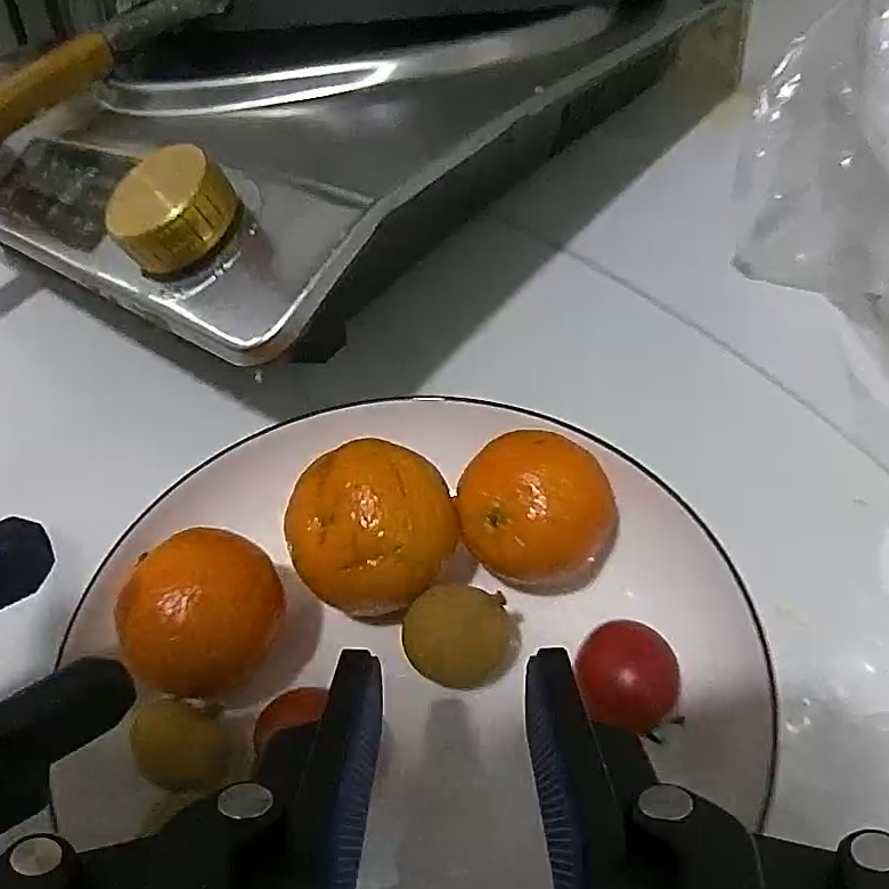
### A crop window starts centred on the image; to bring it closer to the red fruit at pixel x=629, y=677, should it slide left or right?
right

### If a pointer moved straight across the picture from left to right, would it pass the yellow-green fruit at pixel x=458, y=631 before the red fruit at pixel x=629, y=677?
yes

